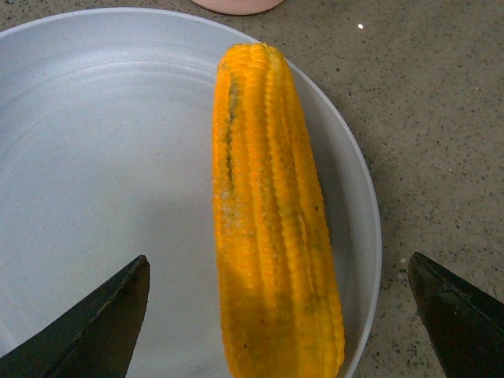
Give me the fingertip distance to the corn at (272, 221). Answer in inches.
0.8 inches.
